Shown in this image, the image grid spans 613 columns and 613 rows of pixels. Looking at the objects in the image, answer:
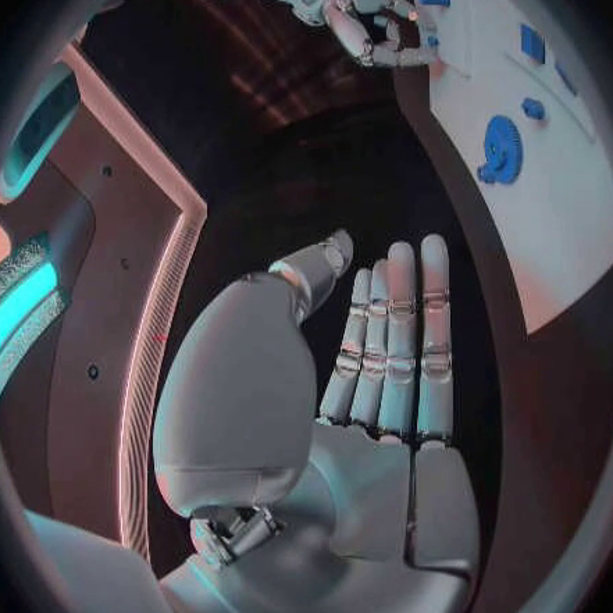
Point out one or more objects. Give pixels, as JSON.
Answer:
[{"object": "gear", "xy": [502, 148]}, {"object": "board", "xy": [530, 217]}]

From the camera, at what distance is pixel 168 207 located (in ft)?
3.676

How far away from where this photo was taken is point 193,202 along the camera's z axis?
4.096 feet

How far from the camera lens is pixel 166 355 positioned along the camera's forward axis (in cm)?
101.6

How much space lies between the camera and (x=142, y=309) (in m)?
0.970

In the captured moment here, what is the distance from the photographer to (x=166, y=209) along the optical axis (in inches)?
43.43

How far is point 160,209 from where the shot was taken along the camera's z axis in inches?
41.86
